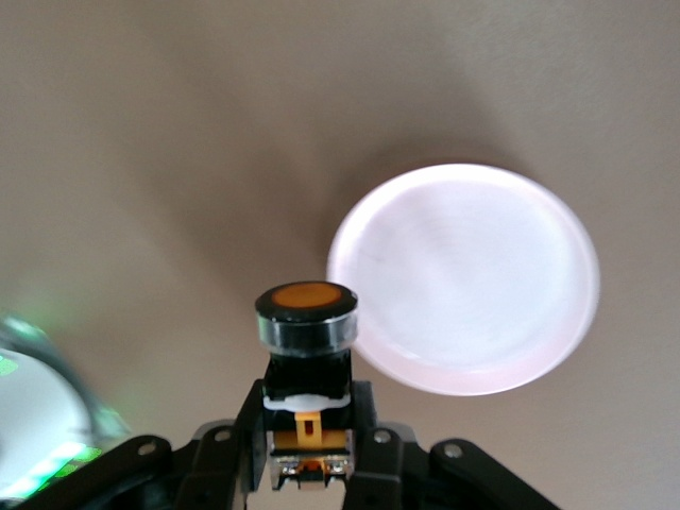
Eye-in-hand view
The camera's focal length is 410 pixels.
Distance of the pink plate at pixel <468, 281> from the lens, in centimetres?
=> 30.7 cm
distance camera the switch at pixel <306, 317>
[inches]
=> 5.0 in
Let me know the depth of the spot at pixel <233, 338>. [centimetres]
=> 39.4 cm
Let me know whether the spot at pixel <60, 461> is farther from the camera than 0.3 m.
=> Yes
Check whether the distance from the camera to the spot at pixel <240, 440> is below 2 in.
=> No
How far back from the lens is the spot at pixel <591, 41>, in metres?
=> 0.238 m
